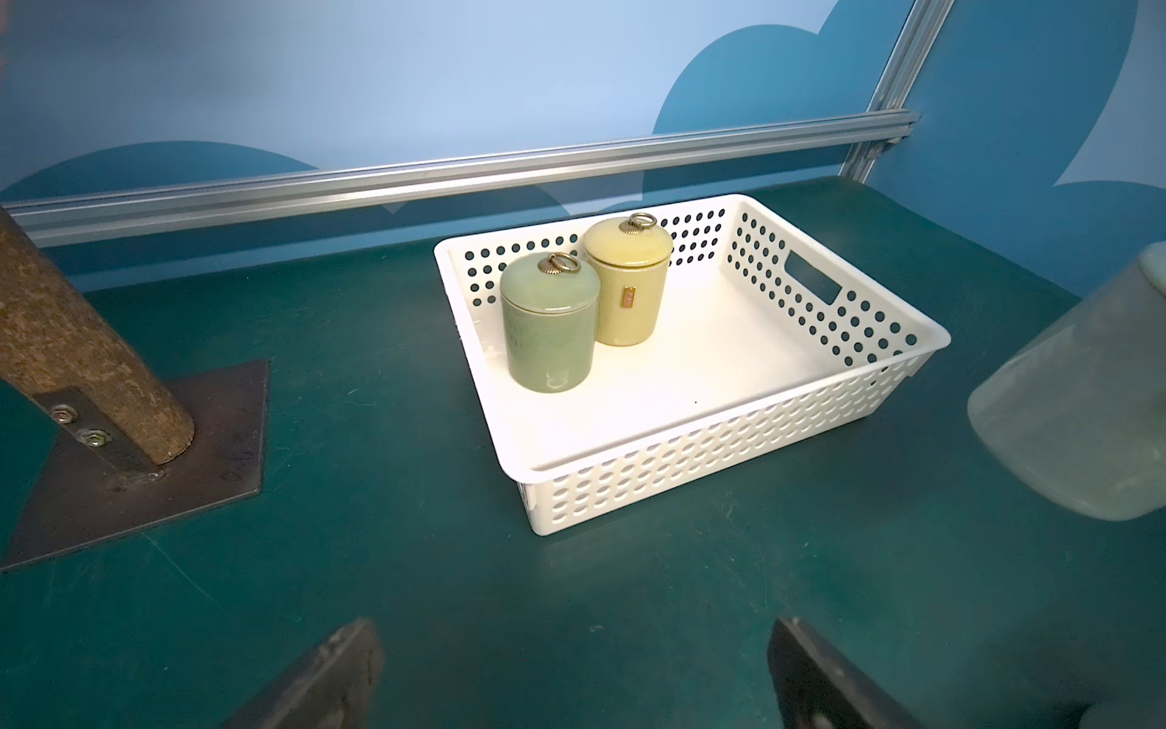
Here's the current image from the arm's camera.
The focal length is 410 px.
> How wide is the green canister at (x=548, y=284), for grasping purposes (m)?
About 0.072 meters.
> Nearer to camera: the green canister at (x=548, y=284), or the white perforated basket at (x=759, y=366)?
The green canister.
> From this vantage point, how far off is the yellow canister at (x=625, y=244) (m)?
About 0.344 meters.
